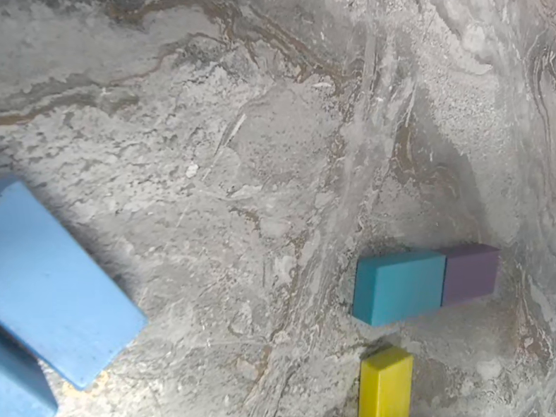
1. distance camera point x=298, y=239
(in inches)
Somewhere near 8.6 inches.
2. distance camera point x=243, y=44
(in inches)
Somewhere near 7.3 inches.
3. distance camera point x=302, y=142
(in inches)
Somewhere near 8.3 inches.
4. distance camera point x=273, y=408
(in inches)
Somewhere near 8.9 inches.
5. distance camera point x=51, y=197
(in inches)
Somewhere near 6.1 inches.
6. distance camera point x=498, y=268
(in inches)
Somewhere near 13.2 inches.
